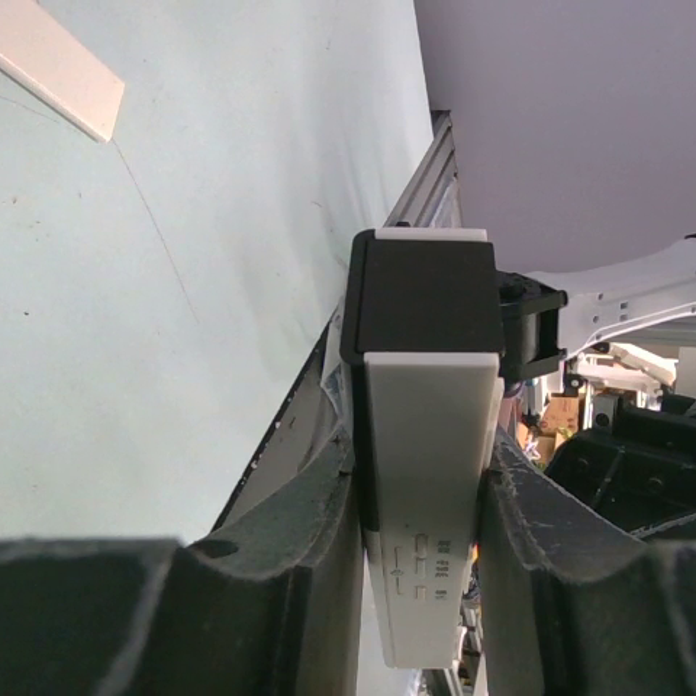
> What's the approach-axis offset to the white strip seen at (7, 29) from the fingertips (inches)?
5.1
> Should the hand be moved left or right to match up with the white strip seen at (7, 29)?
left
